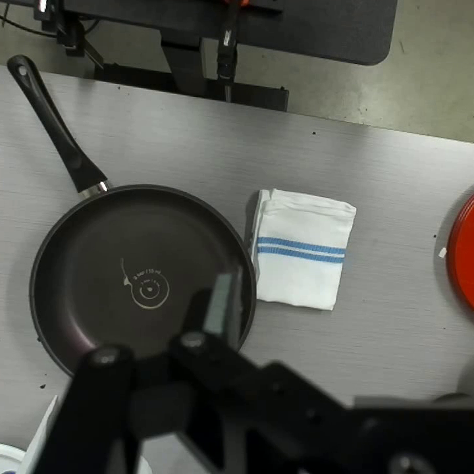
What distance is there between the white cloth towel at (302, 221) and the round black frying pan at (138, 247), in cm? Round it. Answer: 24cm
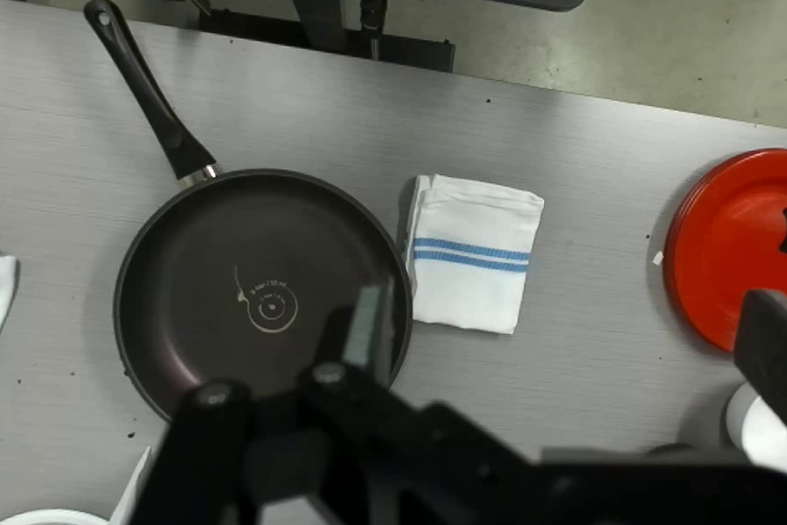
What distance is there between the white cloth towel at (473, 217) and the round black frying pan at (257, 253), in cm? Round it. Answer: 24cm
